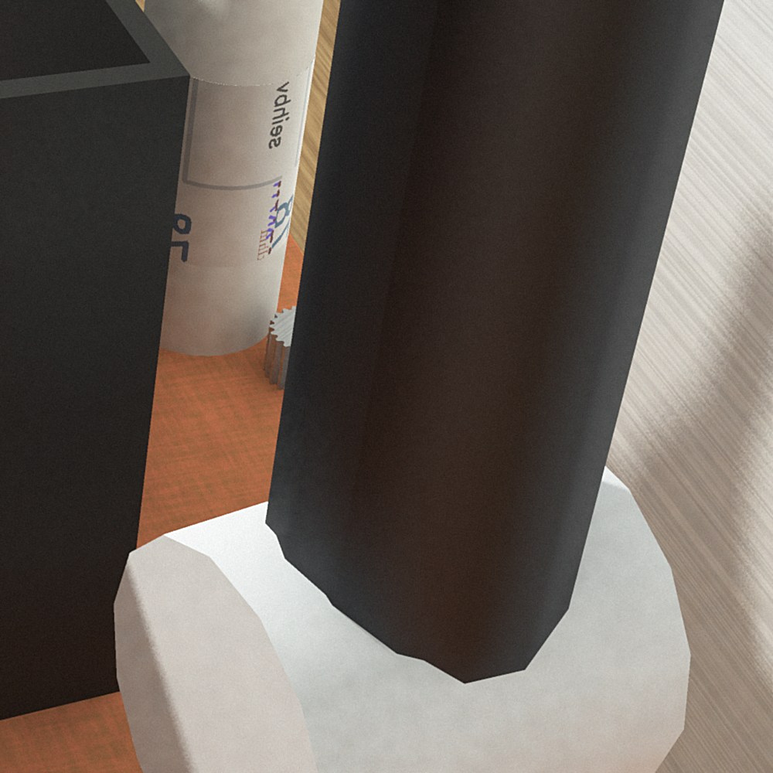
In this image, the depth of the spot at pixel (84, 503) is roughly 26 in.
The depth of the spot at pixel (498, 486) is 19 in.
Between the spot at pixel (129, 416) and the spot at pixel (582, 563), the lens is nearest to the spot at pixel (582, 563).
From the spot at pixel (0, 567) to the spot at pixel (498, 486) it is 9 in.
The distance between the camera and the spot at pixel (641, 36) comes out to 17 in.
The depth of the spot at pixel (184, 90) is 23 in.
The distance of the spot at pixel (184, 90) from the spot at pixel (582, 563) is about 6 in.
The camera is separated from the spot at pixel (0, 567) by 26 in.
